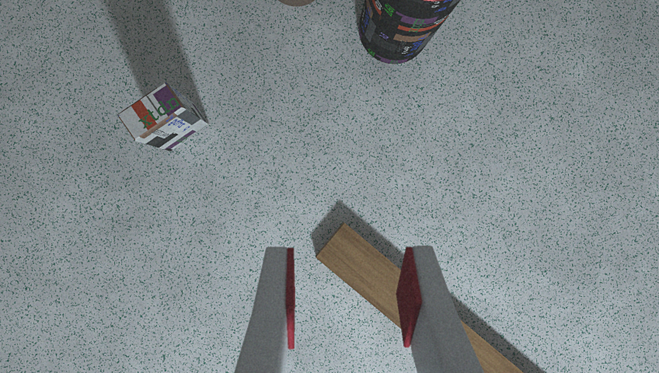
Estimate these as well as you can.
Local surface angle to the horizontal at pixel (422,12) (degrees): 90 deg
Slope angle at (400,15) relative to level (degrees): 90 deg
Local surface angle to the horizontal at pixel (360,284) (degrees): 0 deg
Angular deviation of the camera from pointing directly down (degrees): 2 deg
